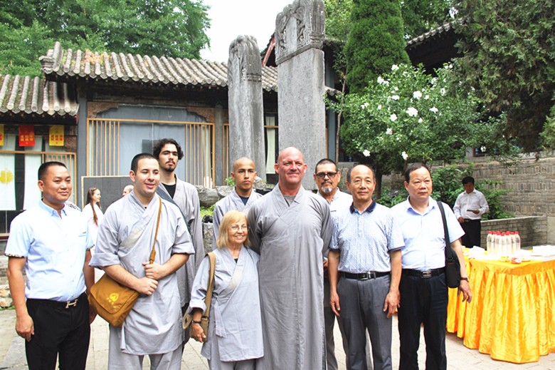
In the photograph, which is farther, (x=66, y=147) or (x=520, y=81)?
(x=66, y=147)

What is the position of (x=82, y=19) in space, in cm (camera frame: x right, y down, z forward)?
(-811, -688, 1833)

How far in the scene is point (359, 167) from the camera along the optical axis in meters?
3.30

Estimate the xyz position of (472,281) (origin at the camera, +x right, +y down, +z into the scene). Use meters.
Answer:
(2.06, 1.02, 4.65)

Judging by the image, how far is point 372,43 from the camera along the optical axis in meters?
11.4

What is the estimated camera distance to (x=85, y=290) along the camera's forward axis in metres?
3.14

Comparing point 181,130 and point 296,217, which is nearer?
point 296,217

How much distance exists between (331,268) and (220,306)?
3.04ft

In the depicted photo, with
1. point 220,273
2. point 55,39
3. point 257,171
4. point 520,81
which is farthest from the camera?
point 55,39

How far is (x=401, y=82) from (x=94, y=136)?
707 centimetres

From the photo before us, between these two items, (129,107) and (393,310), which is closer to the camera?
(393,310)

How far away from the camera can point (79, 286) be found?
3031 mm

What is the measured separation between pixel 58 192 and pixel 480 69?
17.3 ft

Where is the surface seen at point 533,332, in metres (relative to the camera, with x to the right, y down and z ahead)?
(2.47, 1.42, 4.25)

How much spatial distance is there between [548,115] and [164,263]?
5377mm

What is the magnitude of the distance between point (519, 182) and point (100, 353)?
10.2 metres

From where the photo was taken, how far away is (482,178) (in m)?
11.6

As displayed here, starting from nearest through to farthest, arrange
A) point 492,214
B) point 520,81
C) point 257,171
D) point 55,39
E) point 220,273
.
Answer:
point 220,273, point 520,81, point 257,171, point 492,214, point 55,39

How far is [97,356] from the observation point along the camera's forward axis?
4500 mm

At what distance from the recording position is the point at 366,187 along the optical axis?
10.6 feet

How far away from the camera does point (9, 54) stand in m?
15.4

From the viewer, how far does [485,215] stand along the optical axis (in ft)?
35.6

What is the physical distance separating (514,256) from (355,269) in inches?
89.7
